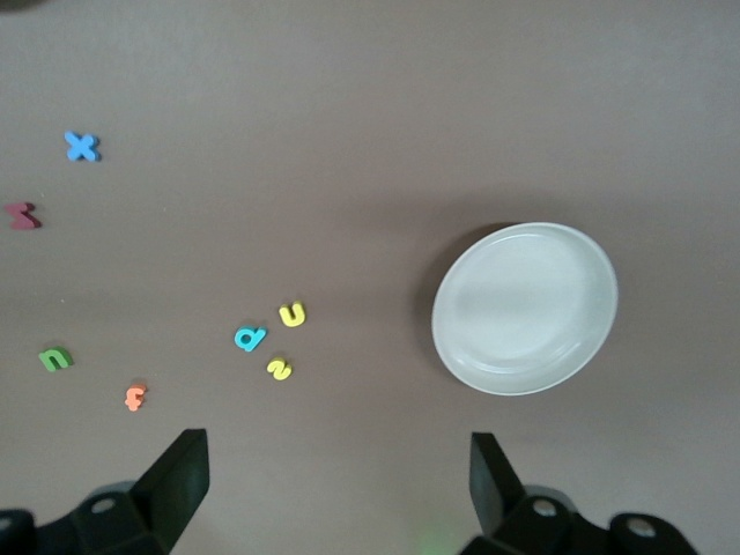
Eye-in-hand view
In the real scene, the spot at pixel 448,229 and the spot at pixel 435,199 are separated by 1.3 inches, point to point.
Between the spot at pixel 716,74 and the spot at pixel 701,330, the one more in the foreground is the spot at pixel 716,74.
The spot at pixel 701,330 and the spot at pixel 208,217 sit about 22.1 inches from each other.
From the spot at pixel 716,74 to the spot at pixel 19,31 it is 24.7 inches.
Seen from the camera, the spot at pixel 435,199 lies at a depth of 17.5 inches.
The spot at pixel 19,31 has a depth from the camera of 14.8 inches.
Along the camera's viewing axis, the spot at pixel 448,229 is 18.0 inches out.
